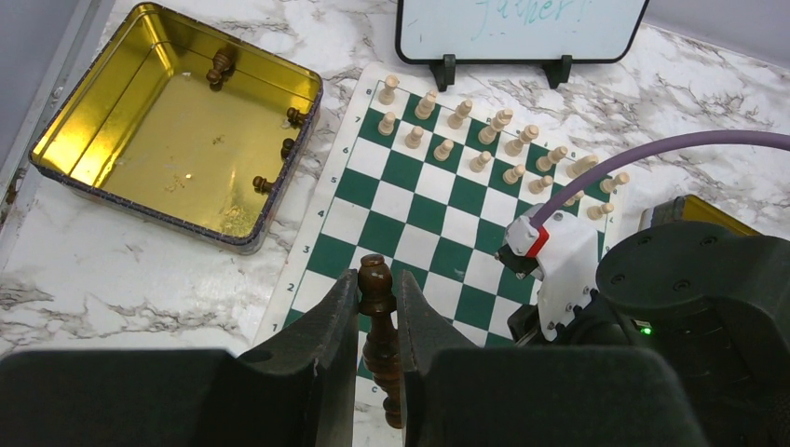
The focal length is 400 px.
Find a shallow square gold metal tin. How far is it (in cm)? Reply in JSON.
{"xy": [160, 142], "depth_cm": 36.4}
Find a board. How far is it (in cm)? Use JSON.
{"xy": [481, 30], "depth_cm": 42.6}
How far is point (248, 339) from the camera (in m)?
0.342
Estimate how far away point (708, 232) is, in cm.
17.0
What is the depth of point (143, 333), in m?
0.325
